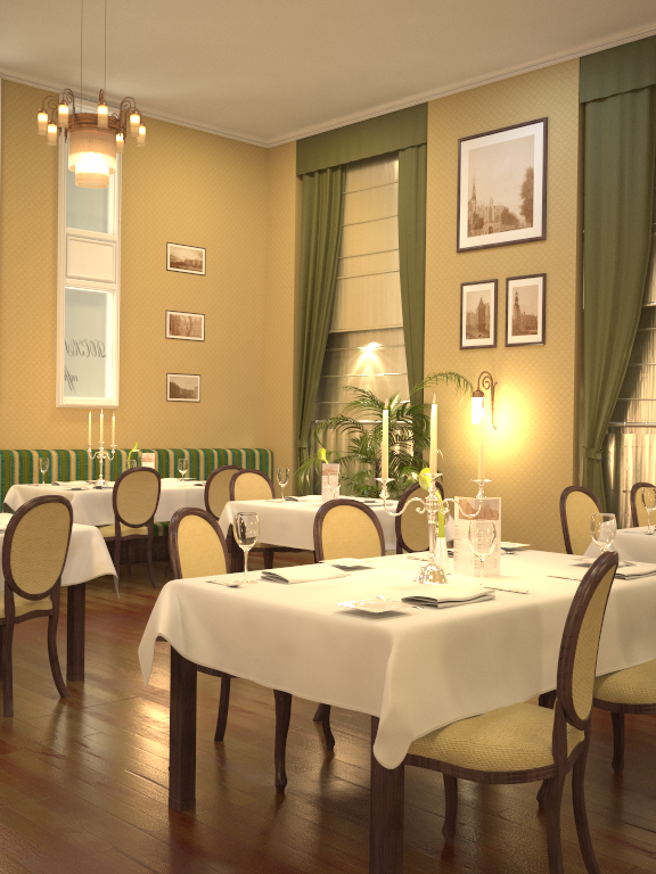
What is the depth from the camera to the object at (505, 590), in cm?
324.3
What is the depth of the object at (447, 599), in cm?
303.2
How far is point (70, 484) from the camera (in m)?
8.495
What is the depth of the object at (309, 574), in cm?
344.6
